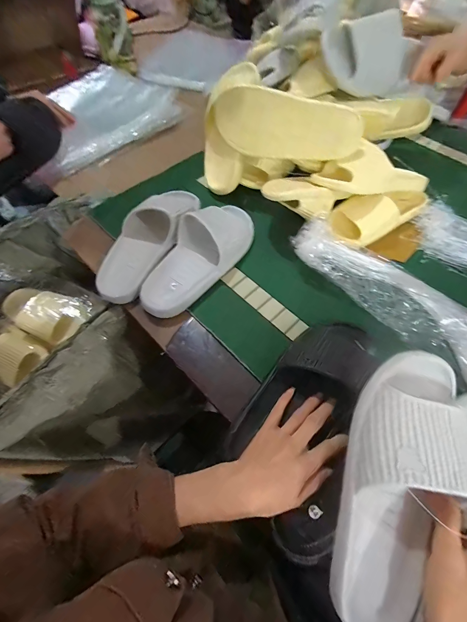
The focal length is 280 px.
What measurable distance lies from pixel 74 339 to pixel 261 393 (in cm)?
30.1

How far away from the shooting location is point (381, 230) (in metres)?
0.54

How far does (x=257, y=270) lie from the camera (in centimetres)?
51.6

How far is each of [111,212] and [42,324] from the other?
0.29m

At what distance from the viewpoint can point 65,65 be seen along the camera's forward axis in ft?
3.04

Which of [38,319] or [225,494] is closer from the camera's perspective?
[225,494]

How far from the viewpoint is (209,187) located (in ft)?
2.08

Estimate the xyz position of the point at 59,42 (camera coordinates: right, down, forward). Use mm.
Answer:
(-562, -867, 898)

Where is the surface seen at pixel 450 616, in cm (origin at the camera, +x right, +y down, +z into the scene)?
(17.4, 24.5, 22.3)

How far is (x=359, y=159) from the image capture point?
522 mm

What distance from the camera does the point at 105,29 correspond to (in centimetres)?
85.5

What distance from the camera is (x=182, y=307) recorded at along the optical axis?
1.548 feet

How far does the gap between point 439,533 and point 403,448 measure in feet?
0.27

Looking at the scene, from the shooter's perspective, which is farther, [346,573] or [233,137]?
[233,137]

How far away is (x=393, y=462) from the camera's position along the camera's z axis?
0.823 ft

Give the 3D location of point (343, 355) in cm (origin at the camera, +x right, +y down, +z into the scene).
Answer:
(16.5, 6.7, 41.6)

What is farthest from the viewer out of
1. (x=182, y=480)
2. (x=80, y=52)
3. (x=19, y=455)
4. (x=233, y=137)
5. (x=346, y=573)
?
(x=80, y=52)

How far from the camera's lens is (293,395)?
15.03 inches

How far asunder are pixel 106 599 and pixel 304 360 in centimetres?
31.7

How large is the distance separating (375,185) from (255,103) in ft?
0.91

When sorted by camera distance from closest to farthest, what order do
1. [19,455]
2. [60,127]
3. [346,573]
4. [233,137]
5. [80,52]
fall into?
[346,573]
[19,455]
[233,137]
[60,127]
[80,52]

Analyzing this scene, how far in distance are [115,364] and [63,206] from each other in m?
0.41

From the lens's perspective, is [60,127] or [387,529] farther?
[60,127]
